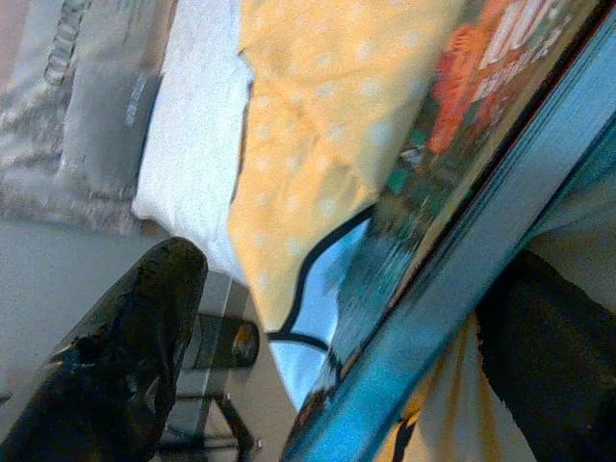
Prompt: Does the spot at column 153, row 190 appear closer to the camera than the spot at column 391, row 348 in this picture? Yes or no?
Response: No.

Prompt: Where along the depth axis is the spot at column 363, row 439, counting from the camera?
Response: 7.6 cm.

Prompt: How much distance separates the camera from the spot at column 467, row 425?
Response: 9.7 cm.

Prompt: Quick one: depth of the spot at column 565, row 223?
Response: 8.3 cm.

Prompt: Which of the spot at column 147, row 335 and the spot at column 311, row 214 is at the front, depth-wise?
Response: The spot at column 147, row 335.

